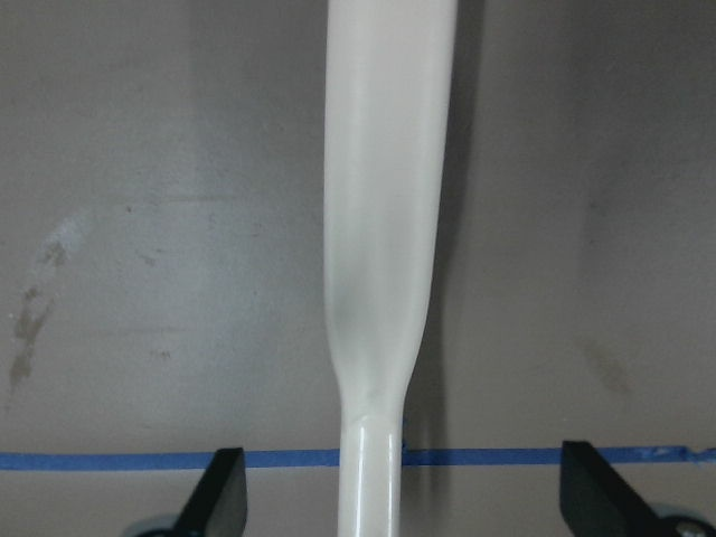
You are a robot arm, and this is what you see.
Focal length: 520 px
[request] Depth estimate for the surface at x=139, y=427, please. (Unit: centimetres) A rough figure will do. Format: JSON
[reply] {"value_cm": 34}
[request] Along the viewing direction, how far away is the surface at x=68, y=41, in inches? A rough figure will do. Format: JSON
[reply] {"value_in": 11}
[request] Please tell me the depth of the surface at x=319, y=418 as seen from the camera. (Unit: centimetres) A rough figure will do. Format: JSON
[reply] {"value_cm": 33}
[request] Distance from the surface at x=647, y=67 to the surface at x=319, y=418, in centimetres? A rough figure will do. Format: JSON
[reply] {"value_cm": 28}
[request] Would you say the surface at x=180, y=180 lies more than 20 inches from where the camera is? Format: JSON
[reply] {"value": false}
